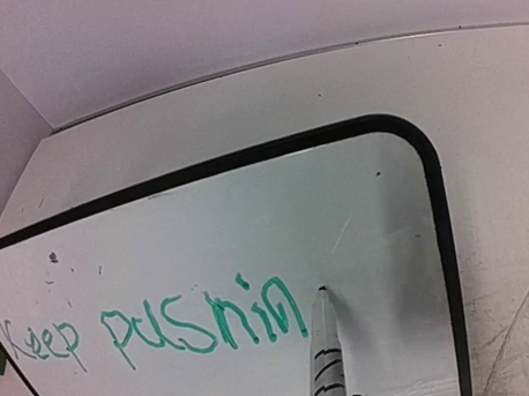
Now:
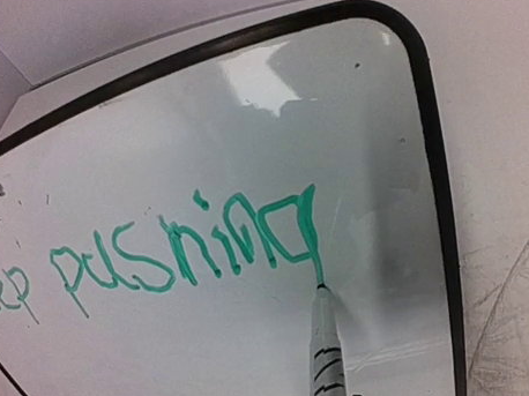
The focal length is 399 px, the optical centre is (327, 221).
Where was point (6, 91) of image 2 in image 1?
[27, 134]
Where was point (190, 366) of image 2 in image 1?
out of view
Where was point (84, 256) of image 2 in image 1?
[134, 320]
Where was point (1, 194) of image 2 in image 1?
[54, 261]
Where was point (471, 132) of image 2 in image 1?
[478, 183]
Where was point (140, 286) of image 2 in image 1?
[185, 347]
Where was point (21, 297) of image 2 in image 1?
[70, 348]
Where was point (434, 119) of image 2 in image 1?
[440, 209]
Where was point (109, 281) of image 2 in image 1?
[156, 341]
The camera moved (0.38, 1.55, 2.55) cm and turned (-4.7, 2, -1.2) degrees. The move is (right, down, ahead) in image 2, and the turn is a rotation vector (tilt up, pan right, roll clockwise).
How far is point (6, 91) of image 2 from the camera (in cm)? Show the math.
Match in image 1: (27, 134)
Lens distortion: too large to triangulate
Estimated depth ~ 61.4 cm
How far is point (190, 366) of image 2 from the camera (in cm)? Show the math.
Match in image 1: out of view, so can't triangulate
Estimated depth ~ 17.4 cm
